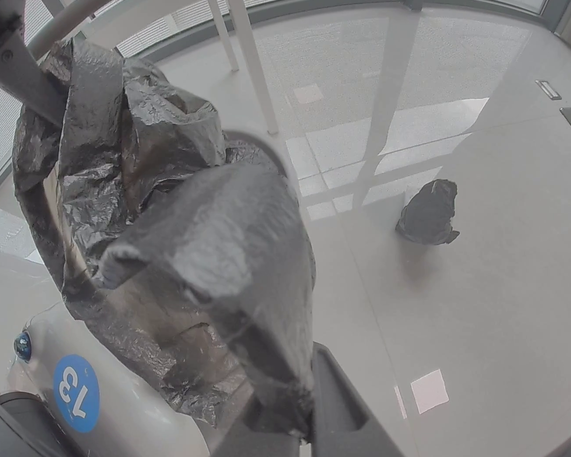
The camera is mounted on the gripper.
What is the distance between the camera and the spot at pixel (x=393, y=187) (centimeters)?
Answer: 45.9cm
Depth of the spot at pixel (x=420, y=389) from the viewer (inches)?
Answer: 12.6in
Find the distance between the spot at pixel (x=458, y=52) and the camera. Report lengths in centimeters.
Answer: 58.6cm
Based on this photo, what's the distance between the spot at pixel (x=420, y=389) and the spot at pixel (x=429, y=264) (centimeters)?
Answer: 24.0cm
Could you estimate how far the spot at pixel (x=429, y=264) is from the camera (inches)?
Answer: 15.4in
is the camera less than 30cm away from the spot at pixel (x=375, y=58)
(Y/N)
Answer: N
